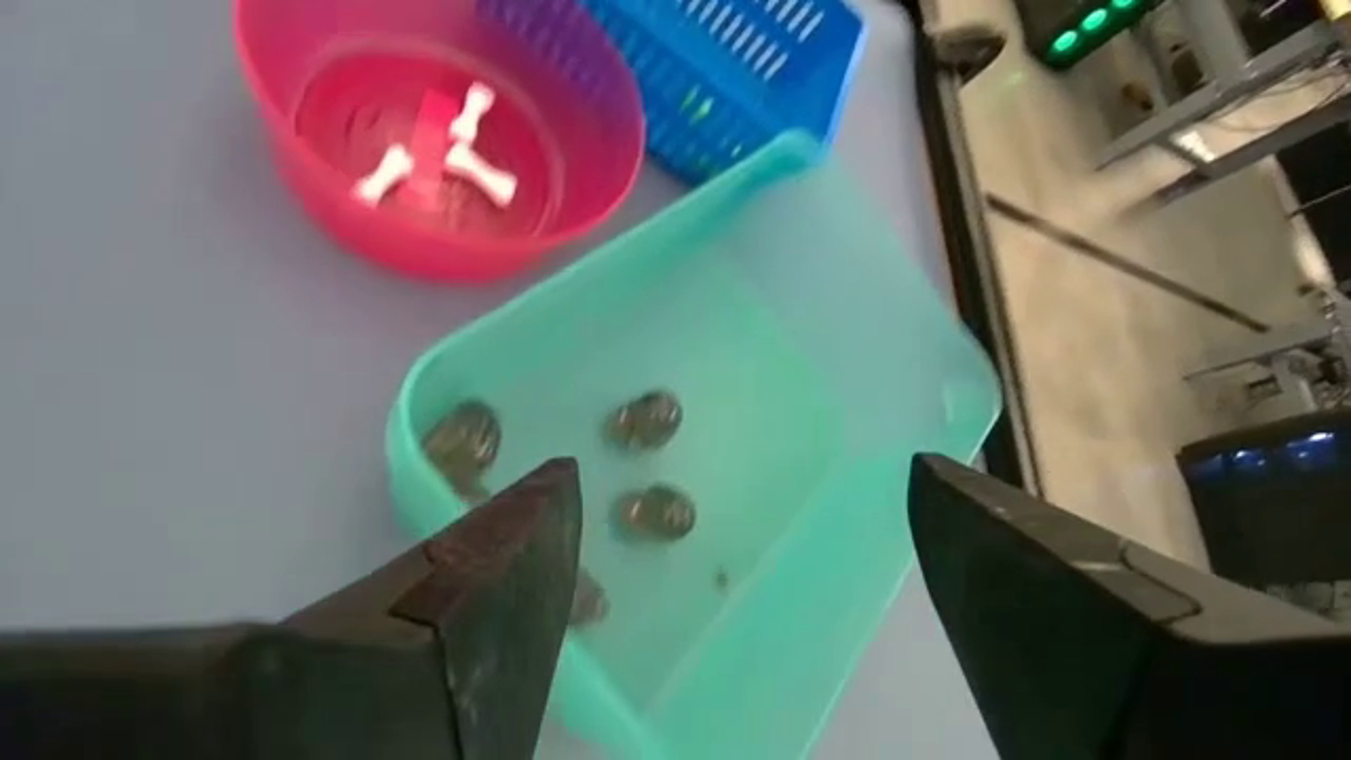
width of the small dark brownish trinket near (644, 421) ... 1.7 cm
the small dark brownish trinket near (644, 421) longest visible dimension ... 2.6 cm
